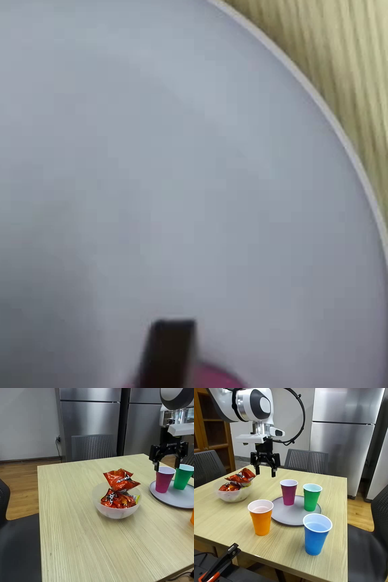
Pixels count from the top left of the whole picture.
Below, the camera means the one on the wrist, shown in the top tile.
From this vantage point, how far off is the spot at pixel <27, 349>?
34.6 cm
What's the camera's distance to the spot at pixel <148, 286>?
33.6 cm
Tell me the distance from the camera to the spot at pixel <69, 136>.
33.2 cm
